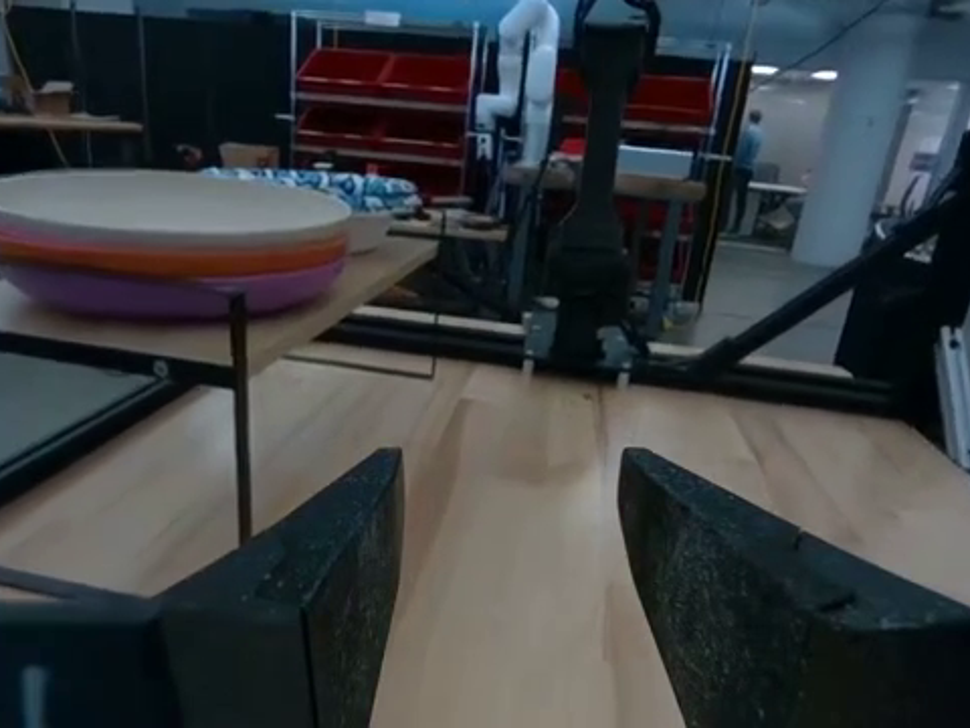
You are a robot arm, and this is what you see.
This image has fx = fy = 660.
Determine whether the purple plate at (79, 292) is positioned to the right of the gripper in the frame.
No.
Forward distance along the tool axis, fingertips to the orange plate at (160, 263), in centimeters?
Around 19.9 cm.
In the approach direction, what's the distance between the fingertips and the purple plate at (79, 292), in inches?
Around 7.8 in.
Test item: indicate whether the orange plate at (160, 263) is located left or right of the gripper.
Left.
